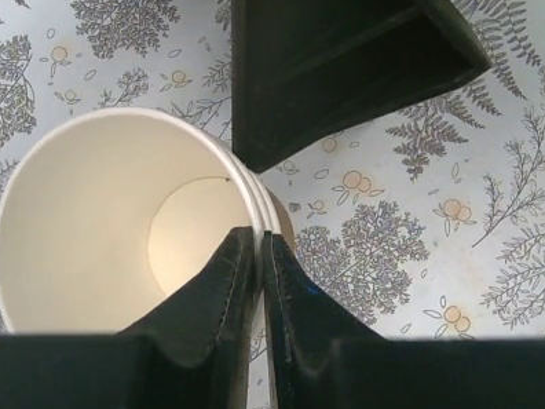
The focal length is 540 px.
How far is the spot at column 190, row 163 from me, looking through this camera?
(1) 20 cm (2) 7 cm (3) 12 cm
(1) 20 cm
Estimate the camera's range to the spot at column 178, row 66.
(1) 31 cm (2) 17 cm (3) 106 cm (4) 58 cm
(1) 31 cm
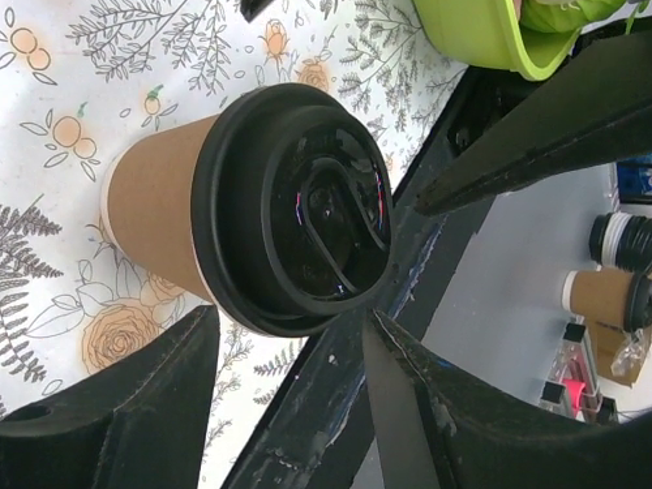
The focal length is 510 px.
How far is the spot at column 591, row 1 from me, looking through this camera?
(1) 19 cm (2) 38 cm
(2) 38 cm
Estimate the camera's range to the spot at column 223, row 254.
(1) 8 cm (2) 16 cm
(2) 16 cm
